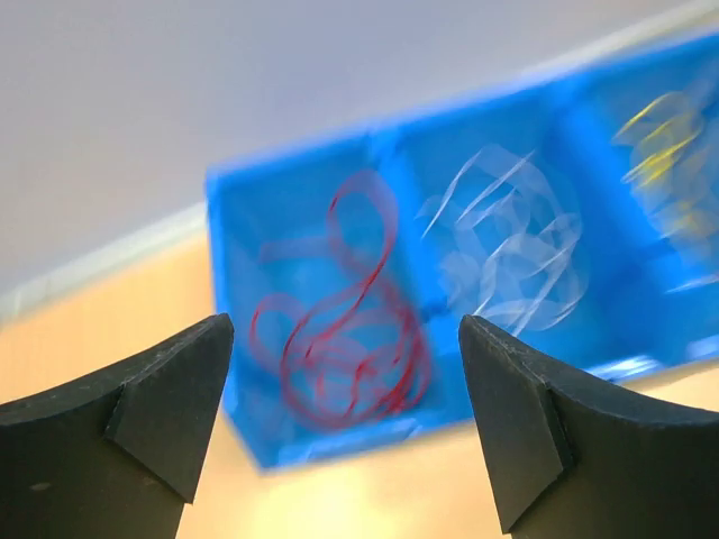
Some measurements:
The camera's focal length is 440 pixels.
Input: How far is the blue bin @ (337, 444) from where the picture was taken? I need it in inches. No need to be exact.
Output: ~13 inches
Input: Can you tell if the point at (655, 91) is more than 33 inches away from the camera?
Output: nope
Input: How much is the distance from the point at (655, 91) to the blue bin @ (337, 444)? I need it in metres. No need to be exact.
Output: ~0.42 metres
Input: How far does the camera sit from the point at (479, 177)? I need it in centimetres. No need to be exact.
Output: ~44 centimetres
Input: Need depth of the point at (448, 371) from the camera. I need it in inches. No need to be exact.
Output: ~11 inches
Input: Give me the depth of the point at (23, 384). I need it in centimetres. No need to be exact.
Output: ~45 centimetres
